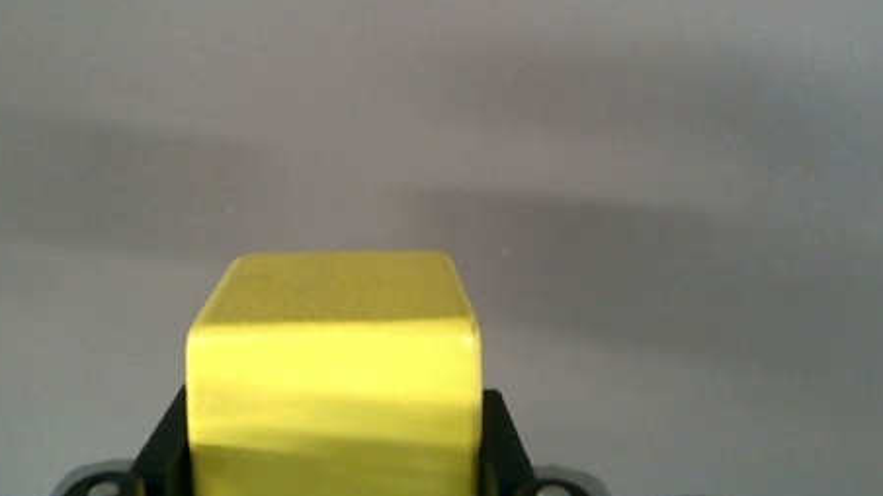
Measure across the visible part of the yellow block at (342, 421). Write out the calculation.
Actual size ≈ 4.9 cm
Edge pixels: (189, 426), (478, 417)
Size in the image = sqrt((478 - 189)^2 + (426 - 417)^2) = 289 px
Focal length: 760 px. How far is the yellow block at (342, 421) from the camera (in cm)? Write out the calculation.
Distance from the camera = focal length * actual size / size in the image = 760 * 4.9 / 289 = 12.9 cm
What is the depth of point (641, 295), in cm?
31.3
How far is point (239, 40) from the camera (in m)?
0.288
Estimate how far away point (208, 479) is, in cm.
12.8
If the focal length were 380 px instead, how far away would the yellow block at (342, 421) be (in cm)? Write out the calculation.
Distance from the camera = focal length * actual size / size in the image = 380 * 4.9 / 289 = 6.4 cm
